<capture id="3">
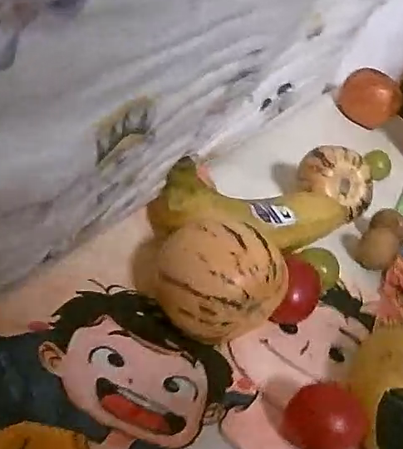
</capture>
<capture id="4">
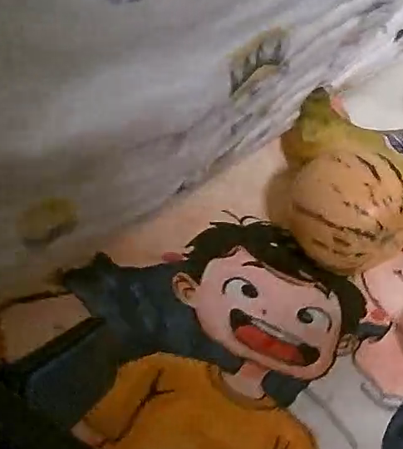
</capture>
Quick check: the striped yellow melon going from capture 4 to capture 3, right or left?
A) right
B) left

B

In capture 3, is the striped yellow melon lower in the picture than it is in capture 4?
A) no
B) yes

B

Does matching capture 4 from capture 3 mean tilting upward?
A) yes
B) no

B

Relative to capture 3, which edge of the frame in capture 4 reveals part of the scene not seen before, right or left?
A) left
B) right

A

